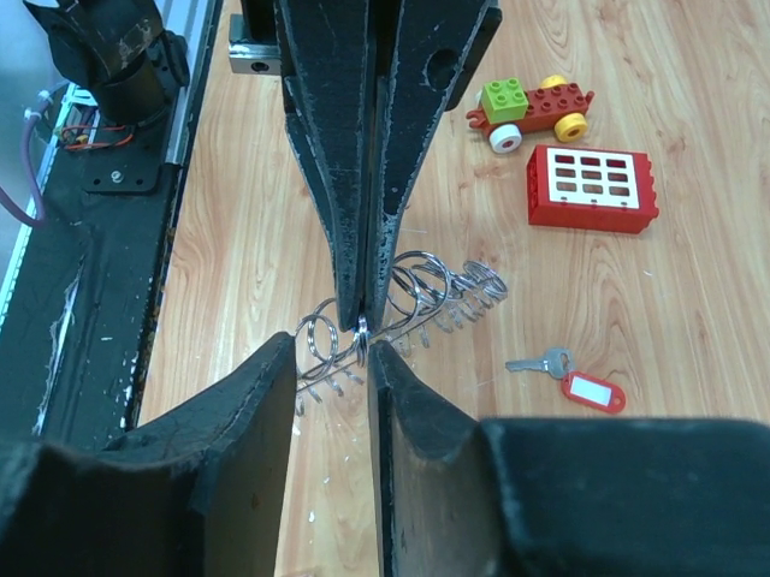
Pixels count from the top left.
If the hand keeps moving straight where it points, how far until the fingertips are level with the red block at (591, 192) (centimeters)? Number only.
25.3
Where does the red block at (591, 192) sit laterally compared with the fingertips (centimeters)? Number only. Positive means right.
20.6
What lateral offset separates the red-tagged key at (591, 391) from the gripper's fingertips (centimeters)? Number only. Count right as positive.
18.8
